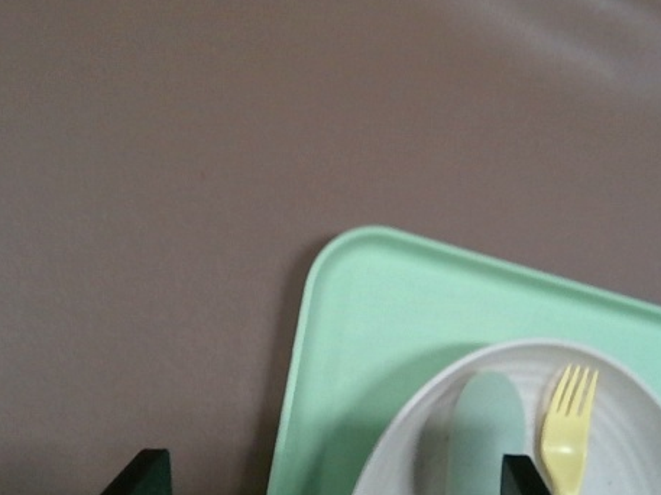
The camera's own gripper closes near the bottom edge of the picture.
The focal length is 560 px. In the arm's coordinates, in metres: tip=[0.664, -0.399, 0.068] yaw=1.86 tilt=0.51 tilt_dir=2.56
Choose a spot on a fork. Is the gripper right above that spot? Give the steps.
Fork: pixel (564, 427)
Spot straight below the gripper: (283, 466)
Gap right in the image: about 0.133 m
Gap up in the image: about 0.012 m
Image right, in the arm's axes = (cos(yaw), sin(yaw)) = (cos(1.86), sin(1.86)) = (-0.285, 0.958)
Image up, in the arm's axes = (-sin(yaw), cos(yaw)) = (-0.958, -0.285)
Move = gap right * image right + gap up * image up = 0.133 * (-0.285, 0.958) + 0.012 * (-0.958, -0.285) = (-0.049, 0.124) m
Goal = tip + move = (0.664, -0.399) + (-0.049, 0.124) = (0.615, -0.275) m
Distance to move = sqrt((-0.049)^2 + 0.124^2) = 0.133 m
Lined up (within 0.02 m)? 0.133 >= 0.02, so no
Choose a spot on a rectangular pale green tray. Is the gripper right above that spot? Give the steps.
Rectangular pale green tray: pixel (398, 304)
Spot straight below the gripper: (283, 466)
Gap right in the image: about 0.054 m
Gap up in the image: about 0.069 m
Image right, in the arm's axes = (cos(yaw), sin(yaw)) = (cos(1.86), sin(1.86)) = (-0.285, 0.958)
Image up, in the arm's axes = (-sin(yaw), cos(yaw)) = (-0.958, -0.285)
Move = gap right * image right + gap up * image up = 0.054 * (-0.285, 0.958) + 0.069 * (-0.958, -0.285) = (-0.081, 0.032) m
Goal = tip + move = (0.664, -0.399) + (-0.081, 0.032) = (0.583, -0.367) m
Distance to move = sqrt((-0.081)^2 + 0.032^2) = 0.087 m
Lined up (within 0.02 m)? 0.087 >= 0.02, so no
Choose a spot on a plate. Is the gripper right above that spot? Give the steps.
Plate: pixel (645, 491)
Spot straight below the gripper: (283, 466)
Gap right in the image: about 0.180 m
Gap up in the image: about -0.020 m
Image right, in the arm's axes = (cos(yaw), sin(yaw)) = (cos(1.86), sin(1.86)) = (-0.285, 0.958)
Image up, in the arm's axes = (-sin(yaw), cos(yaw)) = (-0.958, -0.285)
Move = gap right * image right + gap up * image up = 0.180 * (-0.285, 0.958) + (-0.020) * (-0.958, -0.285) = (-0.032, 0.178) m
Goal = tip + move = (0.664, -0.399) + (-0.032, 0.178) = (0.632, -0.221) m
Distance to move = sqrt((-0.032)^2 + 0.178^2) = 0.181 m
Lined up (within 0.02 m)? 0.181 >= 0.02, so no
